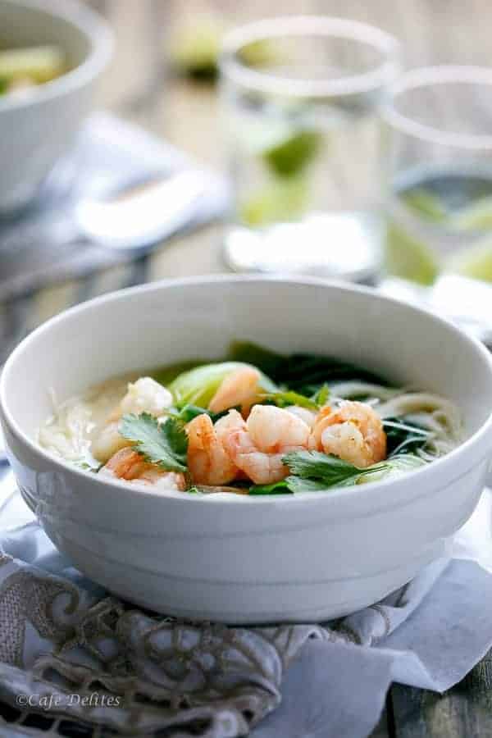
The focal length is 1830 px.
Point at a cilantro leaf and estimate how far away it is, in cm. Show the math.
Pixel: (325, 468)
Opposite edges: (282, 461), (382, 470)
Apparent span = sqrt((382 - 282)**2 + (470 - 461)**2) = 100 px
Real span ~ 3.0 cm
Depth = focal length * real span / apparent span = 1830 * 3.0 / 100 = 54.9 cm
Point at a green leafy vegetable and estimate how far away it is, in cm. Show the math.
Pixel: (302, 369)
Opposite edges: (230, 354), (387, 384)
Apparent span = sqrt((387 - 230)**2 + (384 - 354)**2) = 160 px
Real span ~ 5.7 cm
Depth = focal length * real span / apparent span = 1830 * 5.7 / 160 = 65.2 cm
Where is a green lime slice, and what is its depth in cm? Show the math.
Pixel: (275, 202)
Opposite edges: (239, 216), (308, 189)
Apparent span = sqrt((308 - 239)**2 + (216 - 189)**2) = 74 px
Real span ~ 3.4 cm
Depth = focal length * real span / apparent span = 1830 * 3.4 / 74 = 84.1 cm
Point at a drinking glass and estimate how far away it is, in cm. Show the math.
Pixel: (306, 144)
Opposite edges: (303, 272), (306, 16)
Apparent span = sqrt((306 - 303)**2 + (272 - 16)**2) = 256 px
Real span ~ 11.7 cm
Depth = focal length * real span / apparent span = 1830 * 11.7 / 256 = 83.6 cm
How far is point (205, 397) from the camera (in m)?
0.614
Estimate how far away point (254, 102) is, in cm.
82.9
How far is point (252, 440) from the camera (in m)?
0.567
